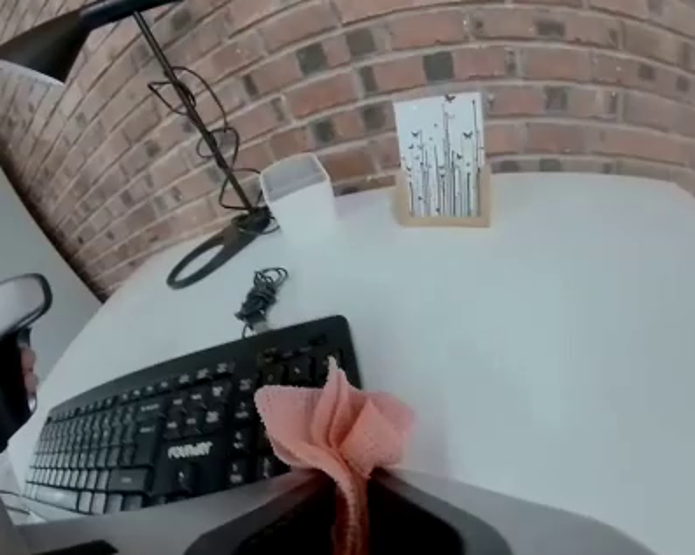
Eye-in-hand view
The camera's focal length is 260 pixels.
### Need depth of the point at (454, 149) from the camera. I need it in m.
Roughly 0.259 m.

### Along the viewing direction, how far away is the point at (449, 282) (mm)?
Its depth is about 214 mm.

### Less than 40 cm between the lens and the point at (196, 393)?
yep

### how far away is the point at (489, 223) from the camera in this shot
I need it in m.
0.263 m.

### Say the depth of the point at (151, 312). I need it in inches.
14.2 in, roughly.

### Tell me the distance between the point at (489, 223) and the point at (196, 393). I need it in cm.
That's roughly 31.1 cm.

